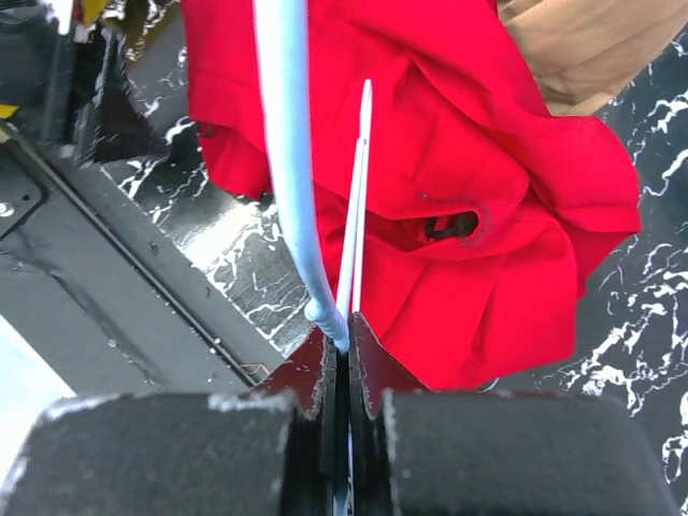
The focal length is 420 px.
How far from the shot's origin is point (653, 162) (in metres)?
0.415

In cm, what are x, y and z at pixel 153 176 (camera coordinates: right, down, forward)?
(-19.0, -8.4, 40.8)

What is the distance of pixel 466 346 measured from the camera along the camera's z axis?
0.360m

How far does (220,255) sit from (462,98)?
0.834 feet

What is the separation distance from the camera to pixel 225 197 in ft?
1.336

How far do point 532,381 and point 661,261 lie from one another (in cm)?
17.4

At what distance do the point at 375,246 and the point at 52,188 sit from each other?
1.053 ft

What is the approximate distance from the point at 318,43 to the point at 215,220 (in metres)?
0.186

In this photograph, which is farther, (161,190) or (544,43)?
(161,190)

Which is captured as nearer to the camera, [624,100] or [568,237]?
[568,237]

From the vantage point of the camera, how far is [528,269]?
0.353 meters

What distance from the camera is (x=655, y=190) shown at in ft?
1.355

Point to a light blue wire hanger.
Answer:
(288, 161)

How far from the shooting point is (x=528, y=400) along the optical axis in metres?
0.033

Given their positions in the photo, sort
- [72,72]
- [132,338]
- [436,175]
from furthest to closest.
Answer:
[132,338], [436,175], [72,72]

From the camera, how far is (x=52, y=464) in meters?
0.030

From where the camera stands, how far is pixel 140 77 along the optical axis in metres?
0.414

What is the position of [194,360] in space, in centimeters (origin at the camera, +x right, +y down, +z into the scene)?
(-14.5, 9.2, 39.5)
